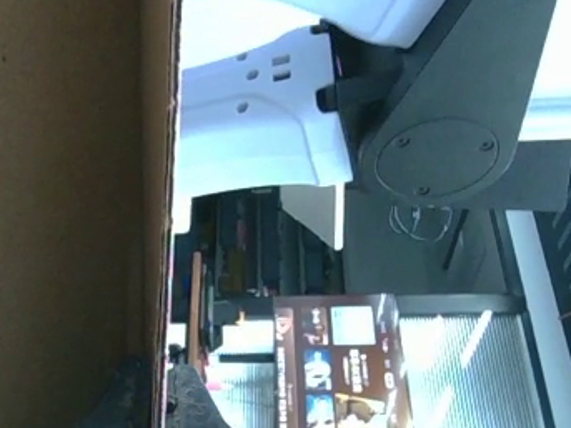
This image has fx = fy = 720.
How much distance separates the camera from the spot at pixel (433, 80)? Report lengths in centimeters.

28.7 cm

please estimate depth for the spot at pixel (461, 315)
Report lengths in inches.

172.5 in

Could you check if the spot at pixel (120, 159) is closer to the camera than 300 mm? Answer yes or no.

Yes

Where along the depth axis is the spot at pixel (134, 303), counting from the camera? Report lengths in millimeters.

137 mm

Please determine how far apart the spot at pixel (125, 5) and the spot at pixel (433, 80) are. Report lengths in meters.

0.175 m

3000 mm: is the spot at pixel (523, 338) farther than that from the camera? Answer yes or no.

Yes

